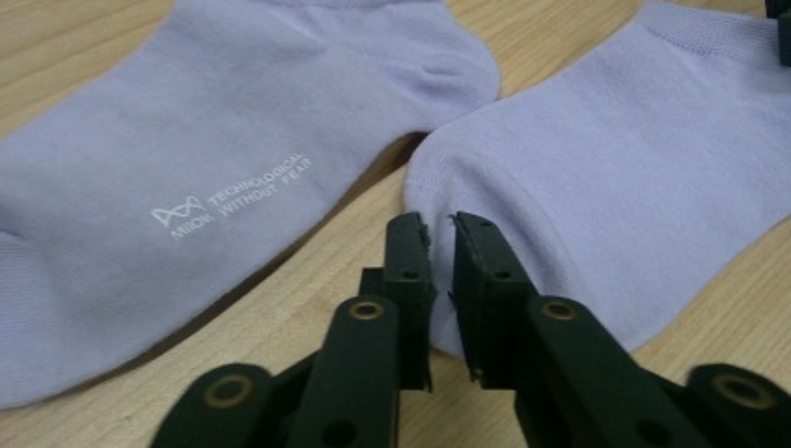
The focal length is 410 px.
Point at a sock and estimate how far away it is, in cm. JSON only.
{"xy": [622, 165], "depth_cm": 12.9}
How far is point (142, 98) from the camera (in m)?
0.119
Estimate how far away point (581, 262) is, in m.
0.101
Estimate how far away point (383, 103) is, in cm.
12.3
